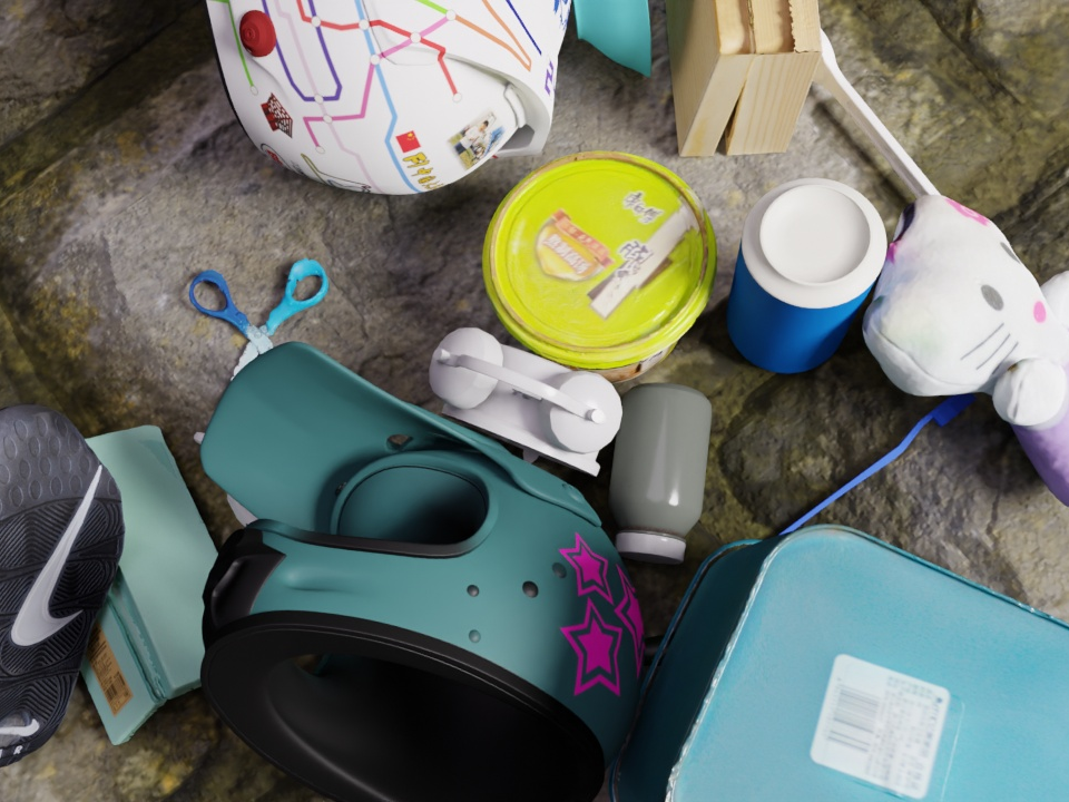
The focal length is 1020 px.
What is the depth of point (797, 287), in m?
0.59
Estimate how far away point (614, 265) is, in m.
0.62
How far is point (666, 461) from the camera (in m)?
0.62
